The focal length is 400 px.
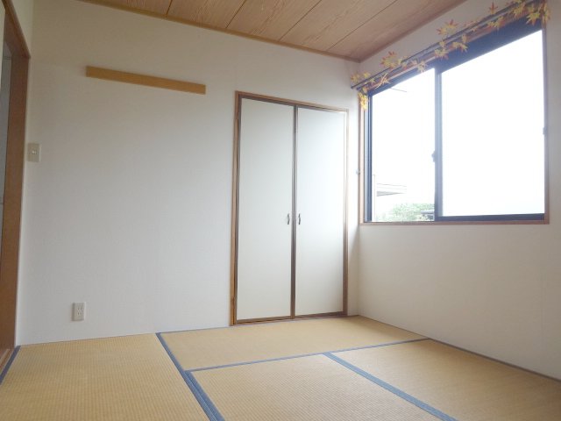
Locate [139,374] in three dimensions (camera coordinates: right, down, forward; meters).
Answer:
(-0.76, 0.88, 2.18)

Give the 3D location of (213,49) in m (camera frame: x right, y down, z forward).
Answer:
(-0.55, -1.31, 3.29)

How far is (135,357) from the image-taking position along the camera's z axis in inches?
96.5

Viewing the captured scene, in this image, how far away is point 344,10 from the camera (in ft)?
9.77

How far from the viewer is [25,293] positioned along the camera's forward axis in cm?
268

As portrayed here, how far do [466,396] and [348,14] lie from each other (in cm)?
264

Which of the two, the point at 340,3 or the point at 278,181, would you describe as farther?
the point at 278,181

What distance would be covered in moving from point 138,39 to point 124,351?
2228mm

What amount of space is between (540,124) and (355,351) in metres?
1.78

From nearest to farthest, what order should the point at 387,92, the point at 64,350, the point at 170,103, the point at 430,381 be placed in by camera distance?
the point at 430,381
the point at 64,350
the point at 170,103
the point at 387,92

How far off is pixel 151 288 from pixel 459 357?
7.13 ft

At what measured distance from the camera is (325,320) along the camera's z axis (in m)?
3.52

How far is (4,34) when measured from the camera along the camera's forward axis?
2.34 m

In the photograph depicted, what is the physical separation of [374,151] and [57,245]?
109 inches

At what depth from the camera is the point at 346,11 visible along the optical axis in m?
3.00

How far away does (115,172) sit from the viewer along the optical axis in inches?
115

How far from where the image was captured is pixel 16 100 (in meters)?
2.65

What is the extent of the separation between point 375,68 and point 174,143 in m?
1.94

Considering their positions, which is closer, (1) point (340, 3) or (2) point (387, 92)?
(1) point (340, 3)

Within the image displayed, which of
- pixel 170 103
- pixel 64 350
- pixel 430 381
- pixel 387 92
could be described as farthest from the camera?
pixel 387 92

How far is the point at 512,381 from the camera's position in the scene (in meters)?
2.14

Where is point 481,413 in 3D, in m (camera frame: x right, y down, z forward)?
(0.88, 0.89, 1.78)

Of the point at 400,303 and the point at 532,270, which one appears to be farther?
the point at 400,303
